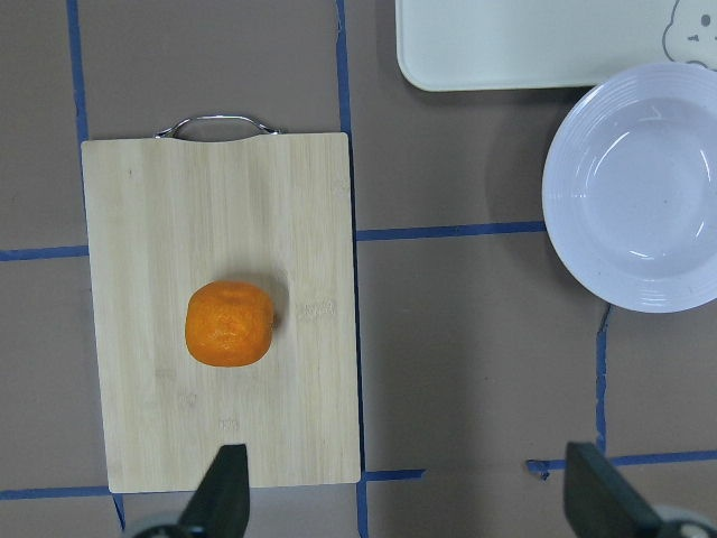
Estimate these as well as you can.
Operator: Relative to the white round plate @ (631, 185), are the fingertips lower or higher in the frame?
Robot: Lower.
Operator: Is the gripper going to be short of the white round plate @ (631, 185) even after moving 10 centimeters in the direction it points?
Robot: Yes.
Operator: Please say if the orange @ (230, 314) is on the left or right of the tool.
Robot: Left.
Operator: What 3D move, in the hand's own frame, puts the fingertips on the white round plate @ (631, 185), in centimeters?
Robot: Right: 24 centimeters; up: 10 centimeters; forward: 34 centimeters.
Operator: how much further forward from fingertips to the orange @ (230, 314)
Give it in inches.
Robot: Around 11 inches.
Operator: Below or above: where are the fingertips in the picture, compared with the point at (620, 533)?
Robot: Above.
